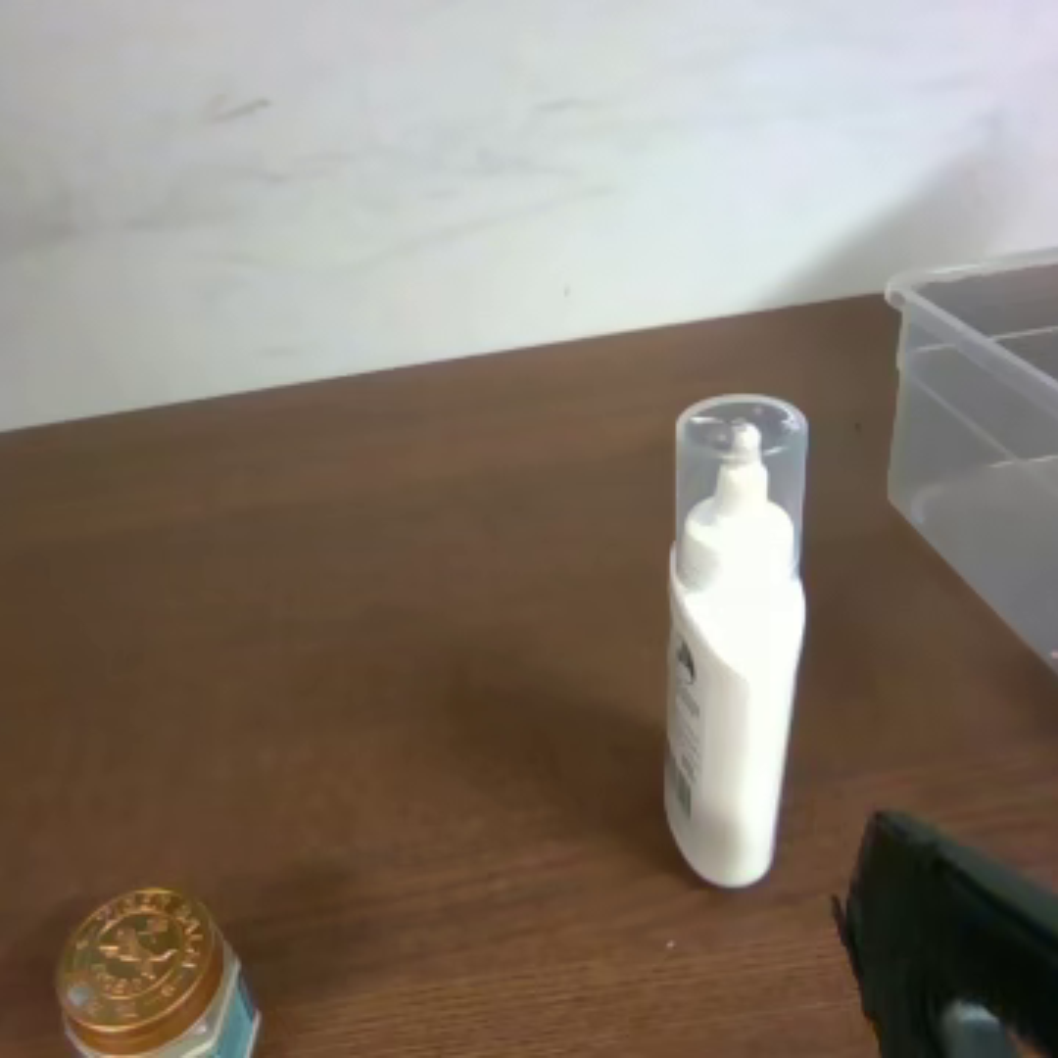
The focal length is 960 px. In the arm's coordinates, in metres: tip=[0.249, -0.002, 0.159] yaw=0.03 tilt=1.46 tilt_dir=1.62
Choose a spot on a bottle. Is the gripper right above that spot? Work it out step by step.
Bottle: pixel (736, 665)
Going straight down, the gripper lands: below the image
Offset right in the image ≈ 0.071 m
Offset up in the image ≈ 0.112 m
Image right, in the arm's axes = (cos(yaw), sin(yaw)) = (cos(0.03), sin(0.03)) = (1.000, 0.030)
Image up, in the arm's axes = (-sin(yaw), cos(yaw)) = (-0.030, 1.000)
Move = offset right × image right + offset up × image up = 0.071 × (1.000, 0.030) + 0.112 × (-0.030, 1.000) = (0.068, 0.114) m
Goal = tip + move = (0.249, -0.002) + (0.068, 0.114) = (0.317, 0.112) m
Length of the move = √(0.068² + 0.114²) = 0.133 m
Lined up (within 0.02 m)? 0.133 ≥ 0.02, so no
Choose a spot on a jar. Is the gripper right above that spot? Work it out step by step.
Jar: pixel (151, 977)
Going straight down, the gripper lands: below the image
Offset right in the image ≈ -0.072 m
Offset up in the image ≈ 0.067 m
Image right, in the arm's axes = (cos(yaw), sin(yaw)) = (cos(0.03), sin(0.03)) = (1.000, 0.030)
Image up, in the arm's axes = (-sin(yaw), cos(yaw)) = (-0.030, 1.000)
Move = offset right × image right + offset up × image up = -0.072 × (1.000, 0.030) + 0.067 × (-0.030, 1.000) = (-0.074, 0.065) m
Goal = tip + move = (0.249, -0.002) + (-0.074, 0.065) = (0.175, 0.063) m
Length of the move = √((-0.074)² + 0.065²) = 0.098 m
Lined up (within 0.02 m)? 0.098 ≥ 0.02, so no
